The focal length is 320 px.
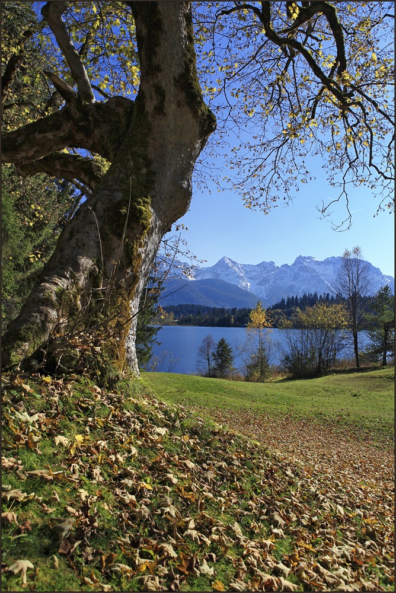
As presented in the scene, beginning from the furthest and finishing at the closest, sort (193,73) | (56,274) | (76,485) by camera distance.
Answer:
(193,73) → (56,274) → (76,485)

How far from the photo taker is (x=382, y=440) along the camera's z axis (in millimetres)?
12562

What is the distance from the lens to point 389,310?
3528cm

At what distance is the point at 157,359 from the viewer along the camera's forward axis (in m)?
40.6

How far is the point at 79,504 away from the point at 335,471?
20.8 feet

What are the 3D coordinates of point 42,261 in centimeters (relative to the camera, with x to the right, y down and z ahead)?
(-837, -187, 1734)

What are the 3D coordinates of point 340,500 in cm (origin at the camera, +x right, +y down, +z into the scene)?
(206, 295, 467)

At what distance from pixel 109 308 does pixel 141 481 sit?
210 cm

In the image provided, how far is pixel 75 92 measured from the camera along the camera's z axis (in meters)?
5.34

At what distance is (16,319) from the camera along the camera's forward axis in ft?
11.5

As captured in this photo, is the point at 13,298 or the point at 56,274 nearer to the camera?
the point at 56,274

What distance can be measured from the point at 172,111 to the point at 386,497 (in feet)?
24.7

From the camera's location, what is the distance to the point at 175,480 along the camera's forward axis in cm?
315

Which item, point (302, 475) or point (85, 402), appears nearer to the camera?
point (85, 402)

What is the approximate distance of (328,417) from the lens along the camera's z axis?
15.7m

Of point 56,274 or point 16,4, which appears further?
point 16,4

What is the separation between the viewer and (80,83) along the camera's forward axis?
5434 millimetres

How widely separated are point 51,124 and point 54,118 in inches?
4.0

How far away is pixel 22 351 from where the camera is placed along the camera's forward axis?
315 centimetres

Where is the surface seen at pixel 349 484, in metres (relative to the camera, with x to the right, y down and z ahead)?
(2.75, 3.40, 5.85)

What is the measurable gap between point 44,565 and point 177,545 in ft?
3.26

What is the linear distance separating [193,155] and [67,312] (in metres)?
3.13

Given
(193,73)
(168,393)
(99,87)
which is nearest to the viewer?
(193,73)
